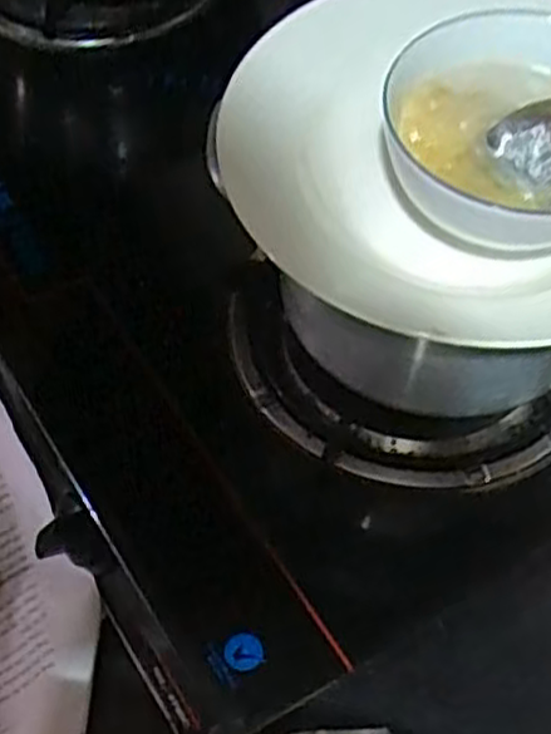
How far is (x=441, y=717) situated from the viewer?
18.76 inches

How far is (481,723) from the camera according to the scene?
47.7 cm

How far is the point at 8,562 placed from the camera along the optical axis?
498 mm

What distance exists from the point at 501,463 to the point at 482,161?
6.11 inches

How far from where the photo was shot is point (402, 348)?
38.5cm

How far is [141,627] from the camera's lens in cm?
45.7

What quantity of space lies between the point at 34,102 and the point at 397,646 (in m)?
0.57

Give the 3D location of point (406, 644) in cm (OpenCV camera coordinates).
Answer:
(7.5, 16.0, 49.2)

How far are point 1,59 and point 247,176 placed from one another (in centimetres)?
40.8

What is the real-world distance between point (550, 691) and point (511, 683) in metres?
0.02

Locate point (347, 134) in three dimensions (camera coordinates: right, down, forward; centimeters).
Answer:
(3.0, -10.0, 41.4)

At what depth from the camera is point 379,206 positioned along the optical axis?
395mm

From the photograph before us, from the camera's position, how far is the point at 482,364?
385mm

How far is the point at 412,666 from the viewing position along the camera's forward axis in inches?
19.18

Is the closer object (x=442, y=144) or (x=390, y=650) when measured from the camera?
(x=442, y=144)

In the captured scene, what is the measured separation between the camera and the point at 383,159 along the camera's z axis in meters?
0.41

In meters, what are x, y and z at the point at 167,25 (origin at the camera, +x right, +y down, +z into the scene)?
(-0.077, -0.232, 0.650)

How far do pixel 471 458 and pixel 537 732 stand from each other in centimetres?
16.3

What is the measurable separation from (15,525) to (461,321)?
0.989ft
